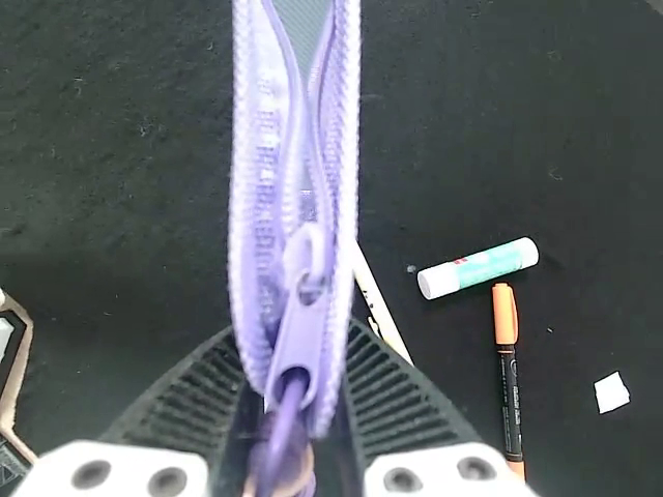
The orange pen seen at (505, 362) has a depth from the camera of 0.313 meters.
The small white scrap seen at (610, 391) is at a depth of 0.321 meters.
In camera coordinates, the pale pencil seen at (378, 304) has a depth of 0.311 meters.
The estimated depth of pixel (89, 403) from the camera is 0.283 meters.
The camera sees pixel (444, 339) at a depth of 0.314 meters.
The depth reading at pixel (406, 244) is 0.322 meters.
